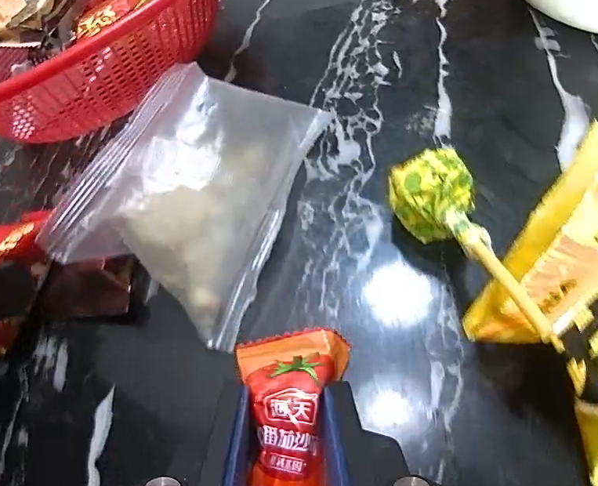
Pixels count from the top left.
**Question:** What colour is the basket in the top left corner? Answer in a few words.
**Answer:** Bright red

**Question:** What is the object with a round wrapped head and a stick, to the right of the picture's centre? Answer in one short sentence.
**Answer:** It is a wrapped lollipop.

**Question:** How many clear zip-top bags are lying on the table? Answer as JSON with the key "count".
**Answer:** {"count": 1}

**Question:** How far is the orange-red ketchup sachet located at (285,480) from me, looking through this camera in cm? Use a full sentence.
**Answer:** The scene depth at the orange-red ketchup sachet located at (285,480) is 10.0 cm.

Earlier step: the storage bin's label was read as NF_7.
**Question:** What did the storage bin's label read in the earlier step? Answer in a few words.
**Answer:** NF_7

